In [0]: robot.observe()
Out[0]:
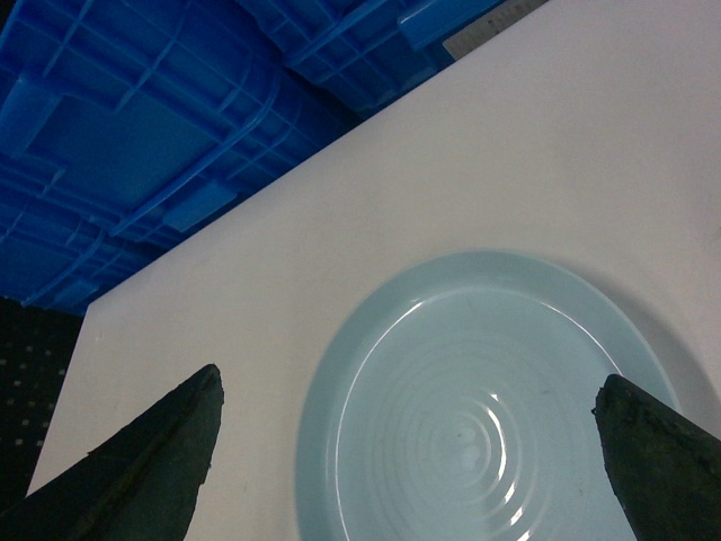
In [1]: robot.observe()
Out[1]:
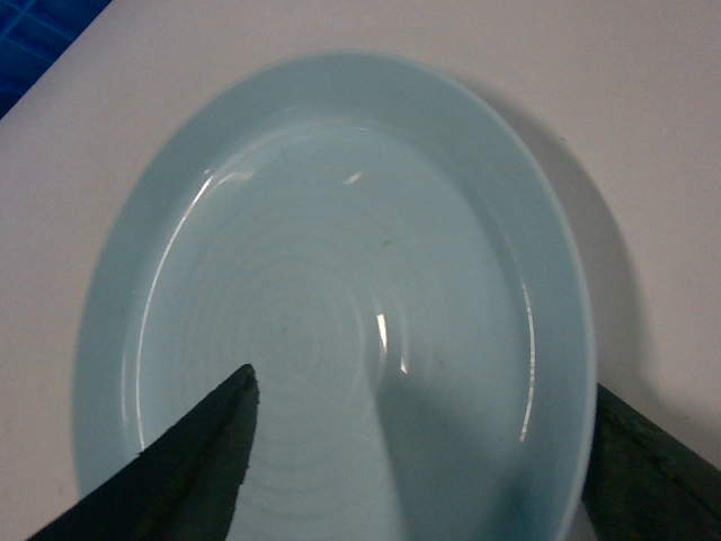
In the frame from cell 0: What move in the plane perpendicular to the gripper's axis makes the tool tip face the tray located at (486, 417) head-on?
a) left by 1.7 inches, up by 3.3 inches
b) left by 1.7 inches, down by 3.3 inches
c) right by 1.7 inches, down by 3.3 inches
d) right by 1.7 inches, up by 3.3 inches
c)
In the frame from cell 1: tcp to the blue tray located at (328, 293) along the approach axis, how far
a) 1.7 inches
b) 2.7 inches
a)
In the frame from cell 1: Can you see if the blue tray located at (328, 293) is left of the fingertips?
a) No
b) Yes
b)
